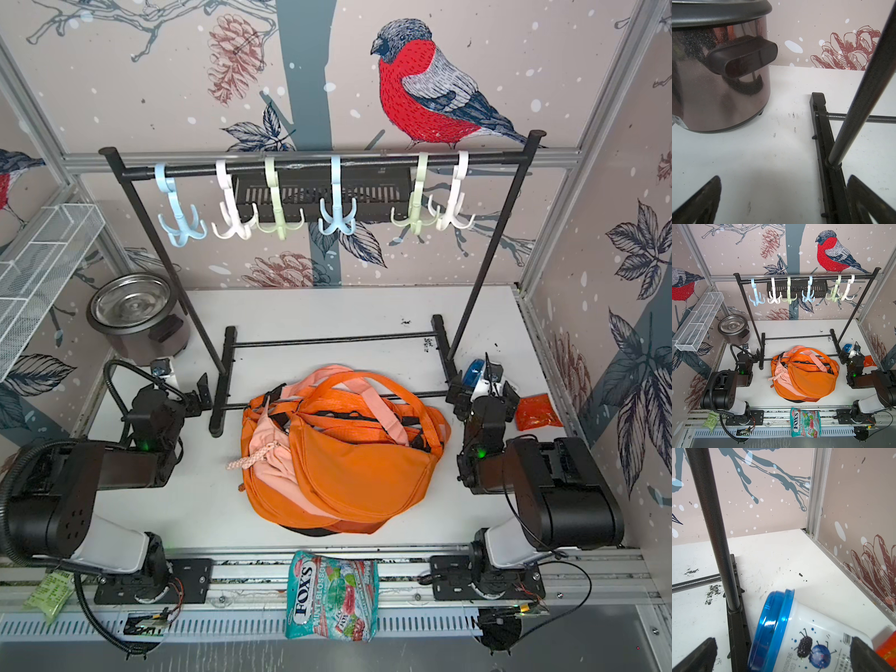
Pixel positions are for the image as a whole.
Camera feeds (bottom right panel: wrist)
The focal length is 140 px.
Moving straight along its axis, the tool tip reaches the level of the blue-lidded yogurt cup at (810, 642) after 0.8 in.
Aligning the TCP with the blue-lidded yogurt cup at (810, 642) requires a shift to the right.
